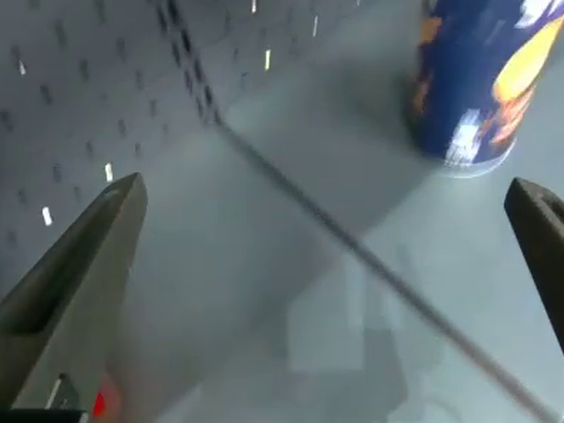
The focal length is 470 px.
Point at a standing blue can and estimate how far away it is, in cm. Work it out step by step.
Position in the image: (487, 70)
Endpoints: (422, 19), (542, 69)
Span in pixels = √((542 − 422)² + (69 − 19)²) = 130 px
Physical span ≈ 6.6 cm
Depth = focal length × physical span ÷ span in pixels = 470 × 6.6 ÷ 130 = 23.9 cm
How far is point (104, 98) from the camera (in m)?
0.30
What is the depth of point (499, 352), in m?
0.24
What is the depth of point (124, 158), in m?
0.33
